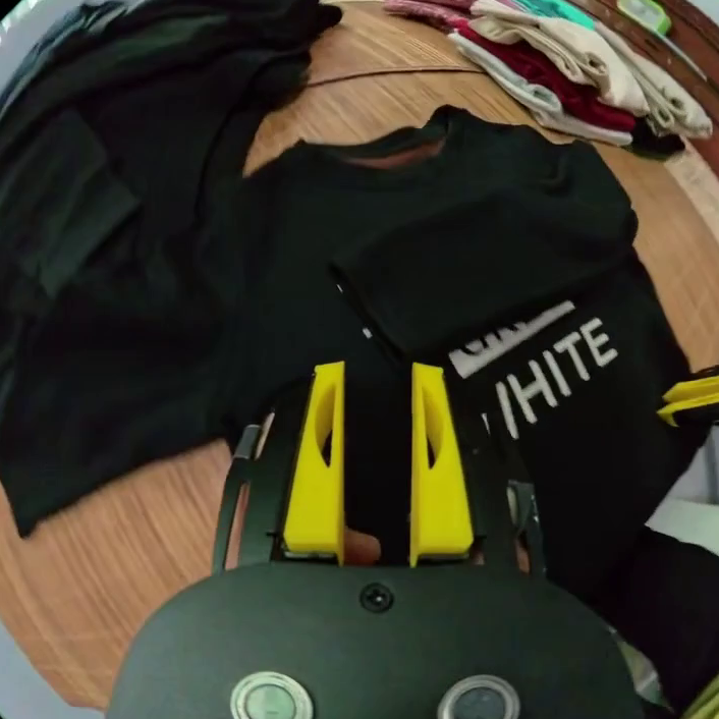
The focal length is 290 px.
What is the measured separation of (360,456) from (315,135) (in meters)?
0.386

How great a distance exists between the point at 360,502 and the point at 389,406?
0.281 ft

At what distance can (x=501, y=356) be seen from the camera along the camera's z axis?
10.02 inches

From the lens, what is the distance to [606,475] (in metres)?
0.231

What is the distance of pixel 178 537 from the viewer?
0.721ft

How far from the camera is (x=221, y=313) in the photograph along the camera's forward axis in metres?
0.242

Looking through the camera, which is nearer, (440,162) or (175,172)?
(175,172)

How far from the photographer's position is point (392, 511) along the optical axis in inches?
8.76

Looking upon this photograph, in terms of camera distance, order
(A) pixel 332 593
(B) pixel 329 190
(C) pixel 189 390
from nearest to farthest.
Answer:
(A) pixel 332 593
(C) pixel 189 390
(B) pixel 329 190

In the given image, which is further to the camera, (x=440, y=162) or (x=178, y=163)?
(x=440, y=162)

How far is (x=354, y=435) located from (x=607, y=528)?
318 mm

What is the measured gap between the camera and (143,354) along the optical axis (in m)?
0.224

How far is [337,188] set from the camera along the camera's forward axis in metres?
0.280

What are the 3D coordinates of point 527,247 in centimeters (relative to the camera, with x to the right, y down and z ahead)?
(17.7, -12.2, 26.4)

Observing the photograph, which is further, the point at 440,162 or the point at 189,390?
the point at 440,162

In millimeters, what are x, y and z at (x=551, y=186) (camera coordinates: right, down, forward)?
(242, -226, 282)

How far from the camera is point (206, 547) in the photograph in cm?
21.9

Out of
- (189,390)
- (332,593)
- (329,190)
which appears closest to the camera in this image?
(332,593)

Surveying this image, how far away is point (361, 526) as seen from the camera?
0.217 m

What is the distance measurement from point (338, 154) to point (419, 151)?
100 mm

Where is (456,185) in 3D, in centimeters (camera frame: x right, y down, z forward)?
(11.1, -20.4, 29.1)

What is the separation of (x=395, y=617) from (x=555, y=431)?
0.277 m

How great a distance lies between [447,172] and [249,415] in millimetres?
342
